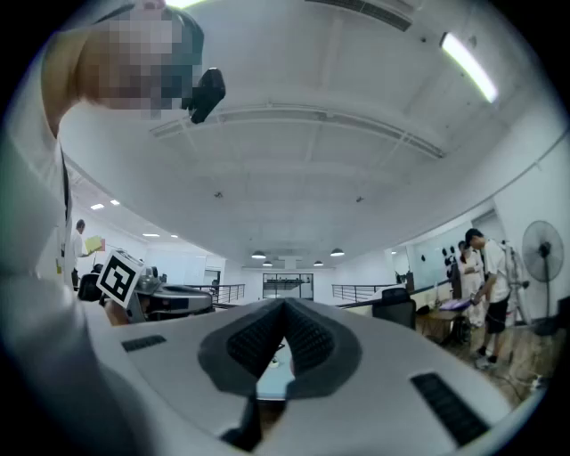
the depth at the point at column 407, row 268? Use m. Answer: 4.13 metres
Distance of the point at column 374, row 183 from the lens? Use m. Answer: 3.08 metres
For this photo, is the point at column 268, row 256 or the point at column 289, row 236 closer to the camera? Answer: the point at column 289, row 236
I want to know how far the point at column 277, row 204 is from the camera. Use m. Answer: 4.13 metres
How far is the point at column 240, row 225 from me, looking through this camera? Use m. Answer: 5.28 metres
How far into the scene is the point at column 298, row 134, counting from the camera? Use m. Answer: 2.07 metres
